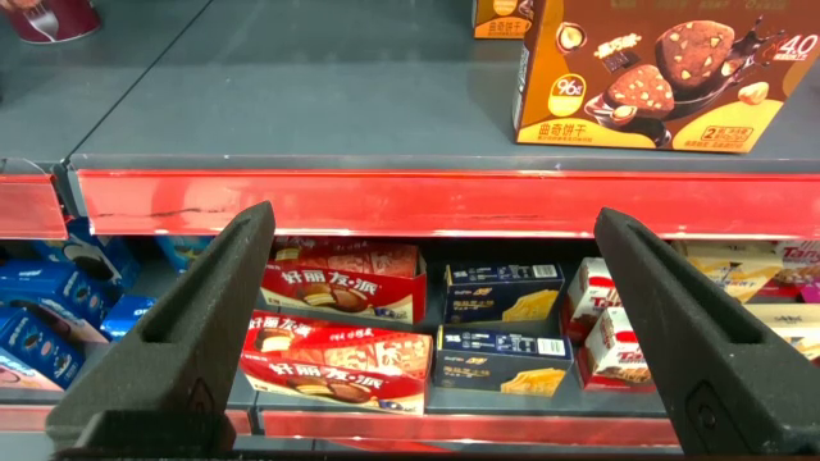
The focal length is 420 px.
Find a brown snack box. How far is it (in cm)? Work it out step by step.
Pixel: (654, 74)
Opposite edges: (519, 76), (802, 76)
Size in the image = 802 - 519 = 283 px
True size ≈ 14.3 cm
Distance from the camera = focal length * true size / size in the image = 420 * 14.3 / 283 = 21.2 cm
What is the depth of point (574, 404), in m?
0.553
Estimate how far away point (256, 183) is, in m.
0.255
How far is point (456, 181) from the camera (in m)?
0.248
